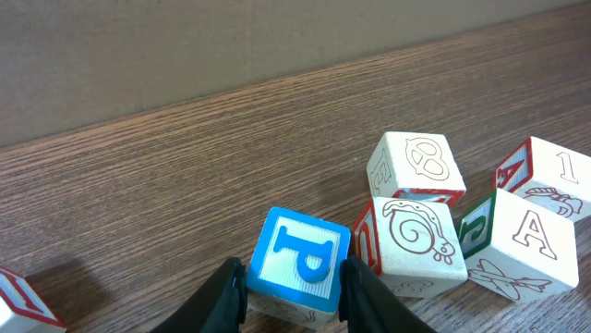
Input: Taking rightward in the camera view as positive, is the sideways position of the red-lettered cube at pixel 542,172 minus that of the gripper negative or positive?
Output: Positive.
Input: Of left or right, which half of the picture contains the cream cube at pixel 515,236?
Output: Right.
